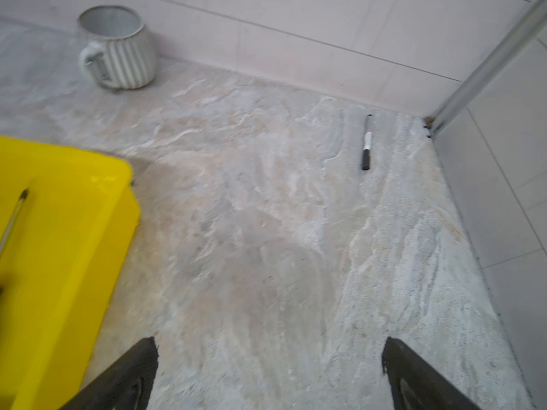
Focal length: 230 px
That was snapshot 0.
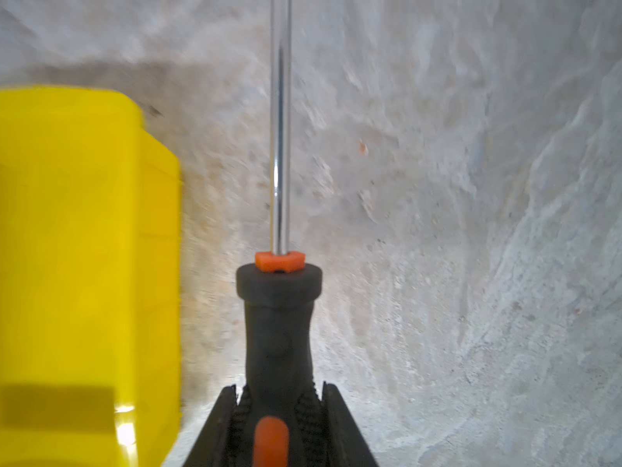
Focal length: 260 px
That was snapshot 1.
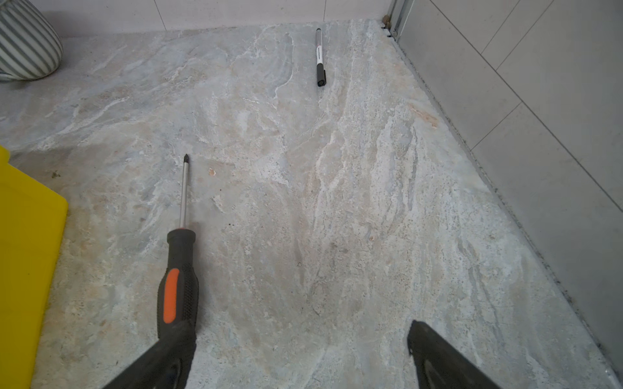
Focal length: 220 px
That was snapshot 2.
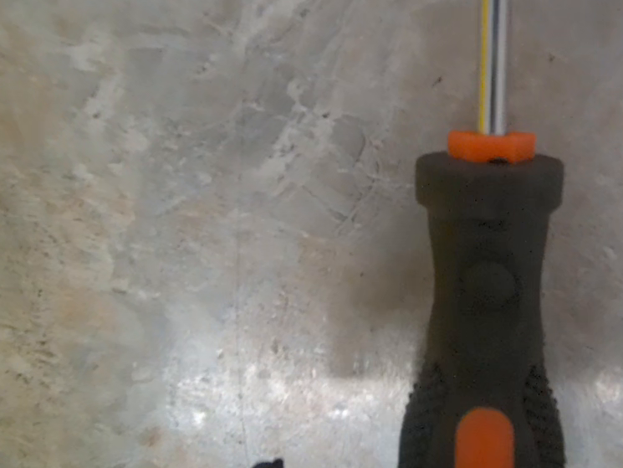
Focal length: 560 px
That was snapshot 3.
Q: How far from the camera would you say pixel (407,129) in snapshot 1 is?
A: 22.7 cm.
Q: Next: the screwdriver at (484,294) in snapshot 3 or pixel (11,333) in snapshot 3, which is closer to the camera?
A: The screwdriver at (484,294) in snapshot 3.
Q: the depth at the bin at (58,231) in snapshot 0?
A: 25.7 cm.
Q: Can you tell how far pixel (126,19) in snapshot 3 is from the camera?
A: 11.3 cm.
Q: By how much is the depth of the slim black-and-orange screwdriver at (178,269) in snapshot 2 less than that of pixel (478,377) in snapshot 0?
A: 7.4 cm.
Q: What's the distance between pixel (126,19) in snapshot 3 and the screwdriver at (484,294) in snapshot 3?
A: 8.0 cm.
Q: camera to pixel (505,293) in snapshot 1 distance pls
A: 22.0 cm.
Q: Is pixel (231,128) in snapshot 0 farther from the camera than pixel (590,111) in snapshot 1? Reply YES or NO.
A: YES.
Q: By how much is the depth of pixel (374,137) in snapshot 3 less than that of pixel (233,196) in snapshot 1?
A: 11.5 cm.
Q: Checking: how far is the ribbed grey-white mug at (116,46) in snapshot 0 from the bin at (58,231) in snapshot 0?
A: 26.3 cm.
